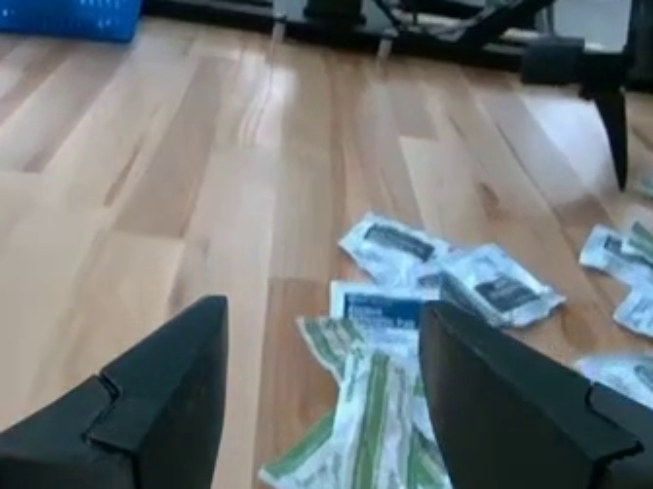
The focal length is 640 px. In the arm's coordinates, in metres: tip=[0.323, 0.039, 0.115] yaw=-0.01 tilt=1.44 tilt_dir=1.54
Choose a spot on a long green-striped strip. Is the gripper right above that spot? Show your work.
Long green-striped strip: at (379, 376)
Where the gripper would land: below the image
Gap right in the image ≈ 0.043 m
Gap up in the image ≈ 0.108 m
Image right, in the arm's axes = (cos(yaw), sin(yaw)) = (cos(-0.01), sin(-0.01)) = (1.000, -0.010)
Image up, in the arm's axes = (-sin(yaw), cos(yaw)) = (0.010, 1.000)
Move = gap right × image right + gap up × image up = 0.043 × (1.000, -0.010) + 0.108 × (0.010, 1.000) = (0.044, 0.108) m
Goal = tip + move = (0.323, 0.039) + (0.044, 0.108) = (0.367, 0.147) m
Distance to move = √(0.044² + 0.108²) = 0.117 m
Lined up (within 0.02 m)? 0.117 ≥ 0.02, so no
